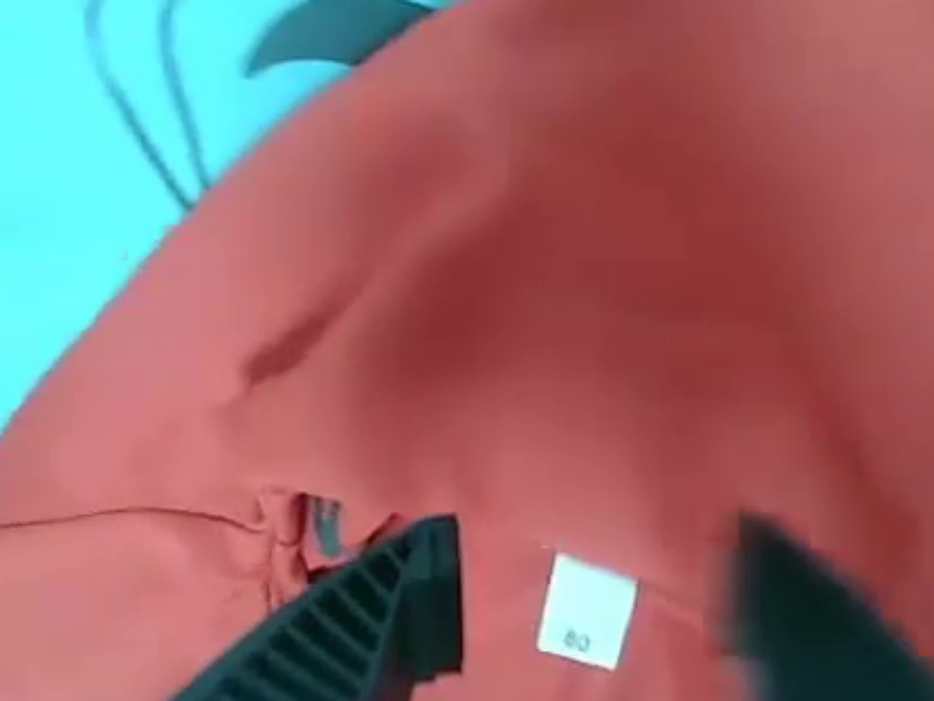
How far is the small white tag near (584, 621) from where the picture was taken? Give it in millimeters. It's 170 millimeters away.
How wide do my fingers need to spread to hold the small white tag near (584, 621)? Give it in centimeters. It measures about 1.4 centimeters.
